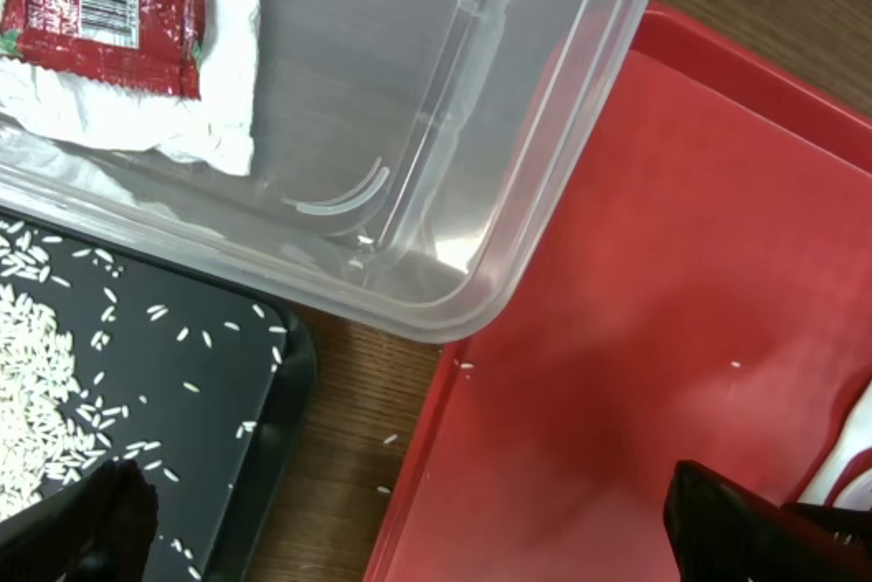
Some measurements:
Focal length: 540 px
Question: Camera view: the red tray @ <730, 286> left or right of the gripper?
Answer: Right.

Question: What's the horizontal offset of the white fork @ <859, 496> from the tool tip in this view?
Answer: 25.4 cm right.

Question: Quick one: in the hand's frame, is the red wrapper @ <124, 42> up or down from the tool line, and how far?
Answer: 7.1 cm up.

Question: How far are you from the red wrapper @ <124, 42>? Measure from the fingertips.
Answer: About 16.8 cm.

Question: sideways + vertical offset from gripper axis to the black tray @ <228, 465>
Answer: 7.4 cm left; 8.6 cm down.

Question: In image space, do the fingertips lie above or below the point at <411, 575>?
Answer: Above.

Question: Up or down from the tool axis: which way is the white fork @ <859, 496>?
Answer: Down.

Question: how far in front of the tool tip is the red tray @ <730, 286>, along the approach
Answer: About 17.0 cm.

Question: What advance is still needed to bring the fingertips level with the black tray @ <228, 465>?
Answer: About 9.7 cm.

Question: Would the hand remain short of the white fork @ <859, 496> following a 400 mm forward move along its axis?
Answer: No.

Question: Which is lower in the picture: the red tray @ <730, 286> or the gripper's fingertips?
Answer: The gripper's fingertips.

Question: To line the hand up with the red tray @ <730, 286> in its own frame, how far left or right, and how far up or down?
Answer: 15.9 cm right; 3.9 cm down.

